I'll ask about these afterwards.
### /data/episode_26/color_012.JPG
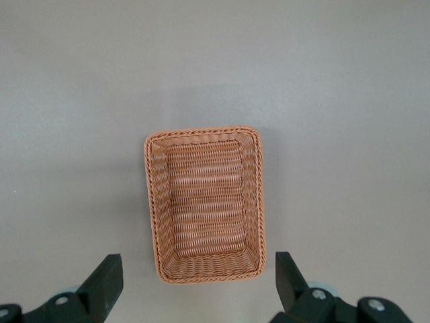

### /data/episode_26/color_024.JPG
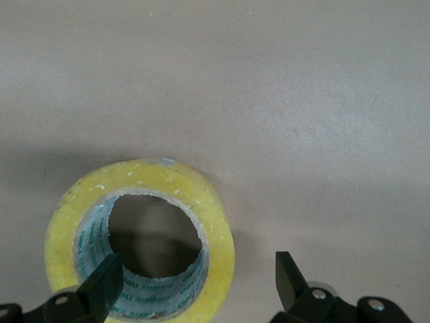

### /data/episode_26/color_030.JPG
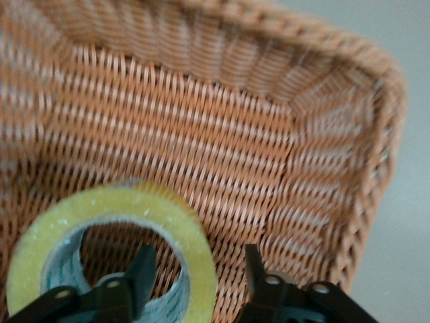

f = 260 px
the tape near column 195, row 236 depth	143 millimeters
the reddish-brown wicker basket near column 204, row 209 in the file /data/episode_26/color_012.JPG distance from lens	616 millimeters
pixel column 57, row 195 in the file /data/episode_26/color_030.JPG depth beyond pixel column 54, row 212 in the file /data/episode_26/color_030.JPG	40 millimeters
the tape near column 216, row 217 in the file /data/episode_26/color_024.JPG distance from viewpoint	145 millimeters
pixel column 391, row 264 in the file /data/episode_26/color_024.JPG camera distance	201 millimeters
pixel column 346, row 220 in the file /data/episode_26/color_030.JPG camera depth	148 millimeters
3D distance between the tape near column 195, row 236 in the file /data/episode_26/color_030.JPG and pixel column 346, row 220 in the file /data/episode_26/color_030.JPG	86 millimeters
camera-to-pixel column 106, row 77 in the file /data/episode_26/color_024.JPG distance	181 millimeters
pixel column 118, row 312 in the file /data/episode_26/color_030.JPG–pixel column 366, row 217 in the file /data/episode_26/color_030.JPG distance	132 millimeters
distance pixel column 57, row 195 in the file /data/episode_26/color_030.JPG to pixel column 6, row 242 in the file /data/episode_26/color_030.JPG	43 millimeters
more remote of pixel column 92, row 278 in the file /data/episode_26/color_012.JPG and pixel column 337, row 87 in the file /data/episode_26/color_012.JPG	Pixel column 337, row 87 in the file /data/episode_26/color_012.JPG
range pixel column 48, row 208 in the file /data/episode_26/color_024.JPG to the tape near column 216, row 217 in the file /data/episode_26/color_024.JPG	128 millimeters
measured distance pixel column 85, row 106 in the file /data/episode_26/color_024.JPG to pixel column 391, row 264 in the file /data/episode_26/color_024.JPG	259 millimeters
